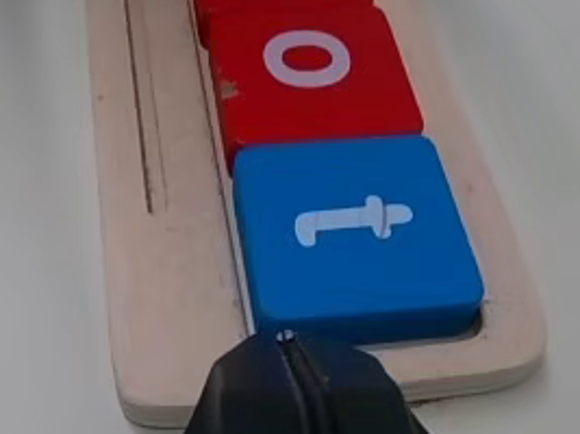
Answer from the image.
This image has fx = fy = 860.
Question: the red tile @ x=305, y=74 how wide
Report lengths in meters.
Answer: around 0.033 meters

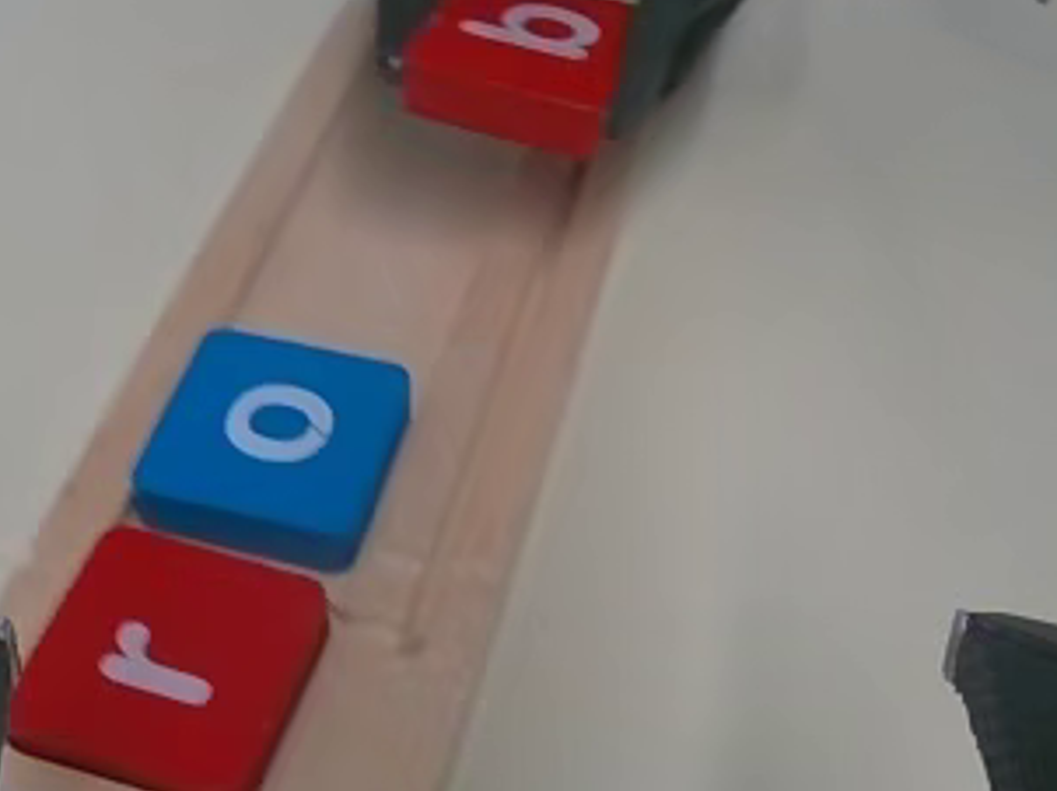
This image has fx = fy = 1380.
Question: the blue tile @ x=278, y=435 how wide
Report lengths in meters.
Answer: around 0.032 meters

